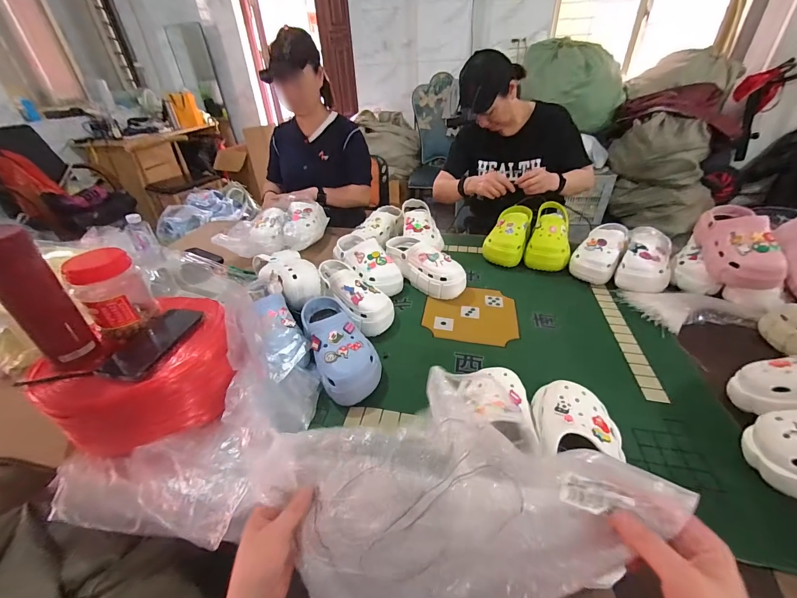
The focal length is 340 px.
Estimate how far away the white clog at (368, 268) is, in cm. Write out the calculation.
Edge pixels: (337, 239), (403, 287)
Real span ~ 22.1 cm
Span in the image = sqrt((403 - 337)**2 + (287 - 239)**2) = 82 px
Depth = focal length * real span / span in the image = 340 * 22.1 / 82 = 91.6 cm
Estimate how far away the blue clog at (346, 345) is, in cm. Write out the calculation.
Edge pixels: (319, 296), (356, 404)
Real span ~ 22.1 cm
Span in the image = sqrt((356 - 319)**2 + (404 - 296)**2) = 114 px
Depth = focal length * real span / span in the image = 340 * 22.1 / 114 = 65.9 cm
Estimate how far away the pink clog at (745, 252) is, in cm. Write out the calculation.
Edge pixels: (698, 247), (781, 247)
Real span ~ 19.4 cm
Span in the image = 781 - 698 = 83 px
Depth = focal length * real span / span in the image = 340 * 19.4 / 83 = 79.5 cm
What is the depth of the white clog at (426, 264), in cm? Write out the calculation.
Edge pixels: (386, 242), (463, 291)
Real span ~ 23.8 cm
Span in the image = sqrt((463 - 386)**2 + (291 - 242)**2) = 91 px
Depth = focal length * real span / span in the image = 340 * 23.8 / 91 = 88.9 cm
